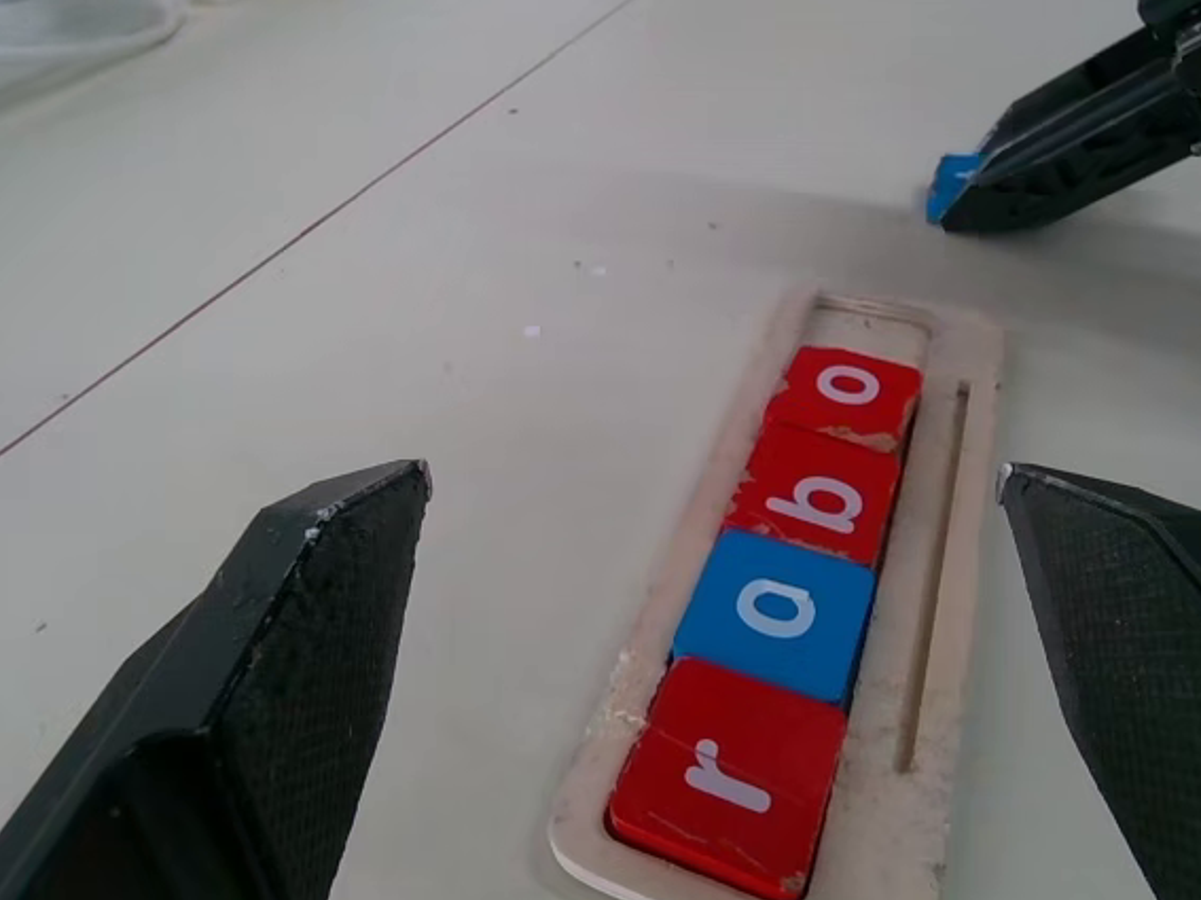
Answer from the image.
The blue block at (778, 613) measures 3.2 cm across.
